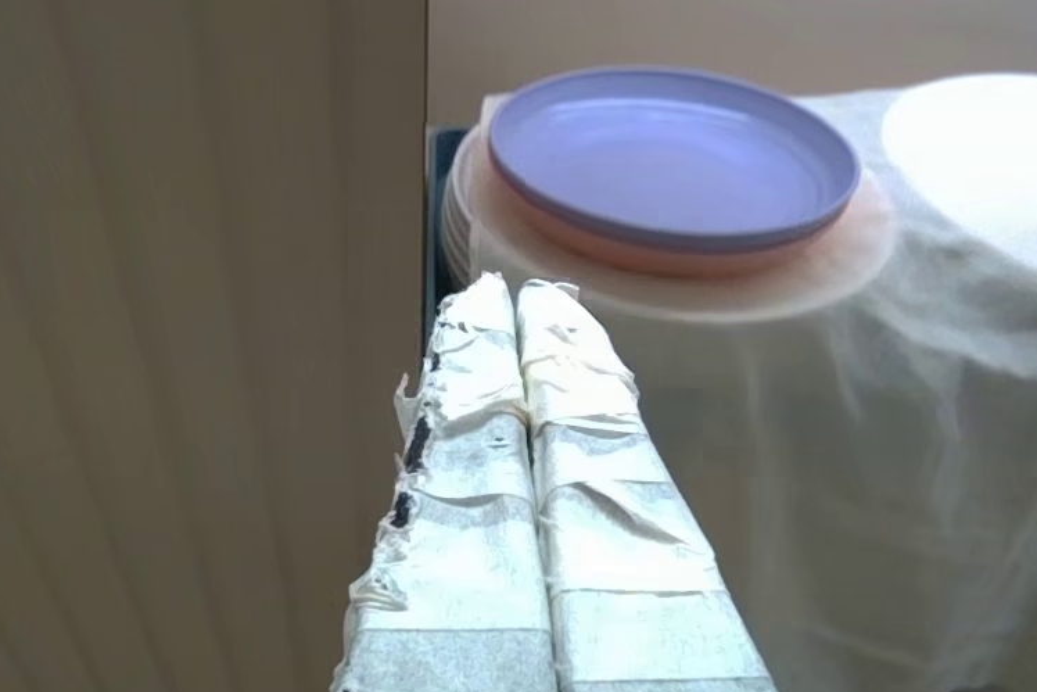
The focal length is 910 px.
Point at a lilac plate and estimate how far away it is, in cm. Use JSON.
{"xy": [674, 158], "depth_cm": 52.2}
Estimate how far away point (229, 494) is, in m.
0.449
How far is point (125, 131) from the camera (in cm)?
31.5
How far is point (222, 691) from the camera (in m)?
0.587
